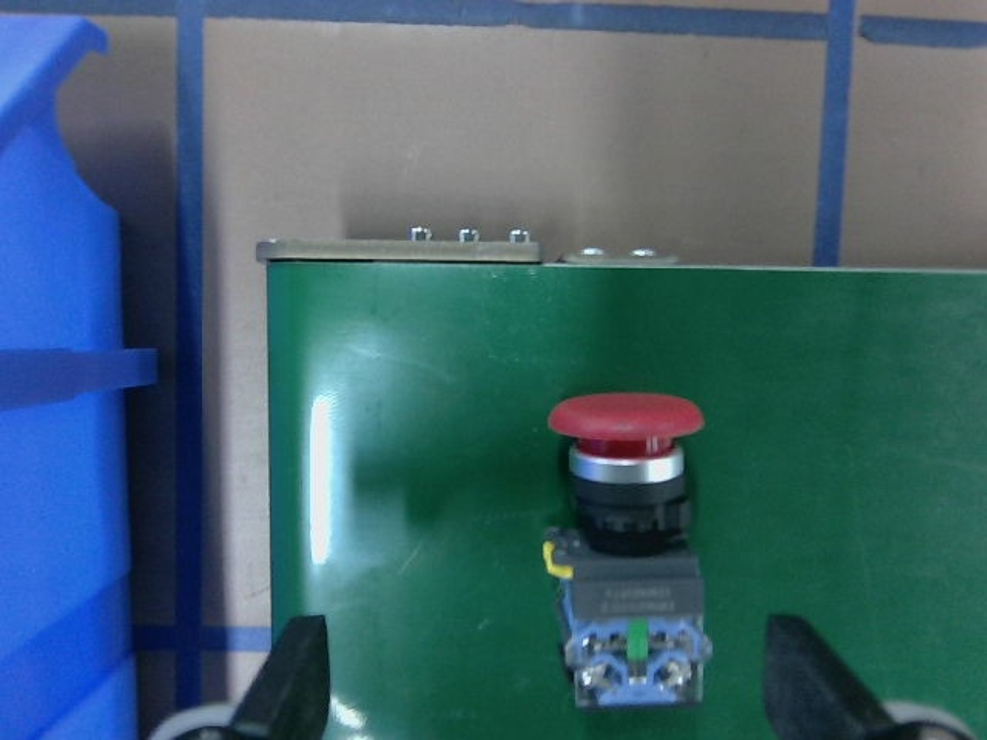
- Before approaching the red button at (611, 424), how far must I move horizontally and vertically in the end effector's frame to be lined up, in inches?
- Right 0.7 in, up 1.5 in
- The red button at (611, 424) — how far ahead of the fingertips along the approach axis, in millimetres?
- 40 mm
